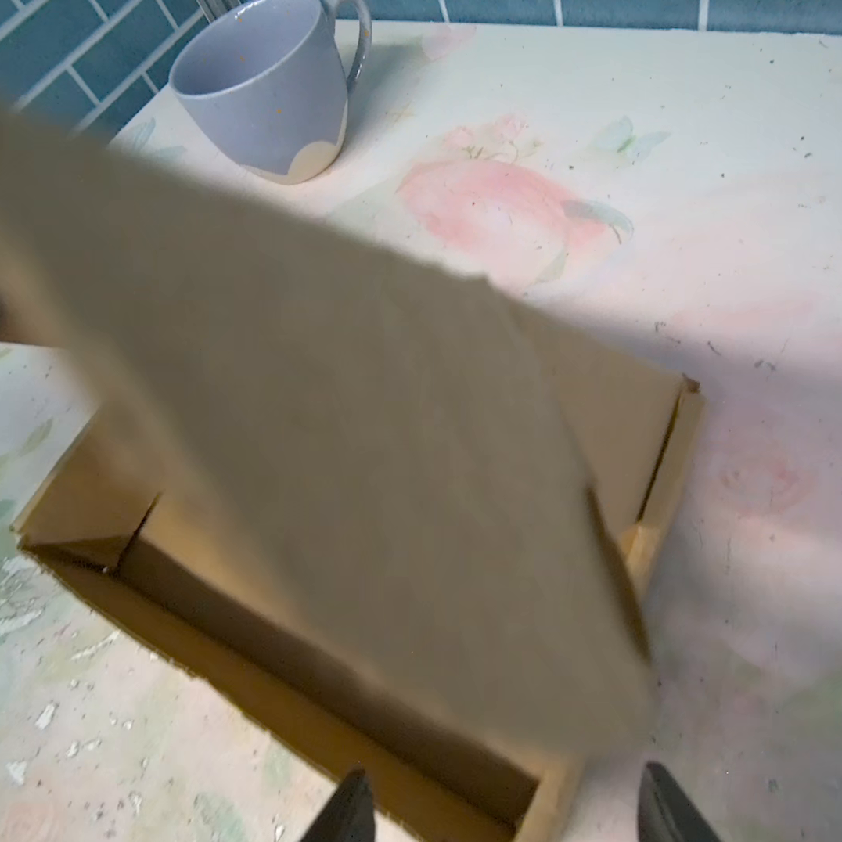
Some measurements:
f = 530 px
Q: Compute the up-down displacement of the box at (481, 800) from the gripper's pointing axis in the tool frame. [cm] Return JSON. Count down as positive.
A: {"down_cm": 10.8}
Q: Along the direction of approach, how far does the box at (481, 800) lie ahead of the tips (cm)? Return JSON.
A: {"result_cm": 7.2}
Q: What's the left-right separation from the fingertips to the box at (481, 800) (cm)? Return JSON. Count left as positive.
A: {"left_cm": 0.5}
